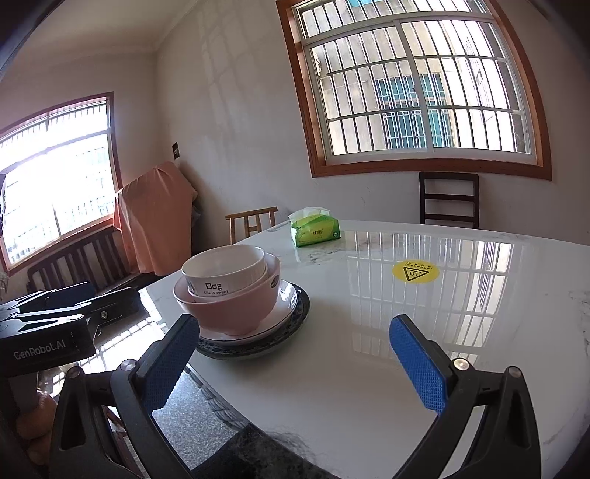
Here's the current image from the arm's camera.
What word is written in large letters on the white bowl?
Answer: Dog
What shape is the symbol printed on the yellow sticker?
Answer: A triangle
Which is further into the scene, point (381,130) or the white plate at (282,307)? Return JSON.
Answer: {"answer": "point (381,130)"}
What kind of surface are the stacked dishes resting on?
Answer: A glossy white tabletop
